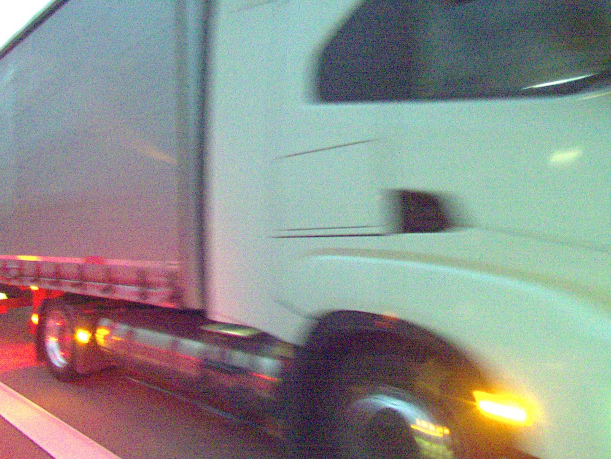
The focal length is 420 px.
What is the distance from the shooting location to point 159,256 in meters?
3.07

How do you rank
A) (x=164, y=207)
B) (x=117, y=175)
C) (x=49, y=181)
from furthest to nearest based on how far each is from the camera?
1. (x=49, y=181)
2. (x=117, y=175)
3. (x=164, y=207)

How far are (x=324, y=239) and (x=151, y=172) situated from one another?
5.38ft

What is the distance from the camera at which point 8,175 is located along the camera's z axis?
496 cm

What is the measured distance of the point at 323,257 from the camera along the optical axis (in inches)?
93.4

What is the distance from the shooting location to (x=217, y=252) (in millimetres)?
2811

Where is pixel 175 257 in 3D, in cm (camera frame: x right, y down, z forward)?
(-95, 20, 300)

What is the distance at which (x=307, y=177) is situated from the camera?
2.37m

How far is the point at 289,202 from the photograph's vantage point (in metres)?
2.46

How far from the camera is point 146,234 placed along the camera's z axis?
10.5 ft

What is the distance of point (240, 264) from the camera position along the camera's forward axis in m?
2.71

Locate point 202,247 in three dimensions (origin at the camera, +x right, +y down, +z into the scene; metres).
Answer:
(-0.73, 0.12, 2.90)

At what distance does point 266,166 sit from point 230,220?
1.44ft

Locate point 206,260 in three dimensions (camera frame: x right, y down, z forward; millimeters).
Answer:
(-691, 208, 2881)

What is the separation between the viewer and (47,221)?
14.1ft

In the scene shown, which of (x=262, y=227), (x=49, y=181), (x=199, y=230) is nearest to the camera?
(x=262, y=227)

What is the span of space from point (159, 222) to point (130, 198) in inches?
17.3

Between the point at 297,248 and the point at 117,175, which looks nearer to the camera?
the point at 297,248

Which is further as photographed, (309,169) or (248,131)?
(248,131)

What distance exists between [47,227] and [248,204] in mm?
2935

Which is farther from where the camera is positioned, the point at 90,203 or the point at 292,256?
the point at 90,203

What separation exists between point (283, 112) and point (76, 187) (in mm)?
2559

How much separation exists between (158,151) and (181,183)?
0.36m
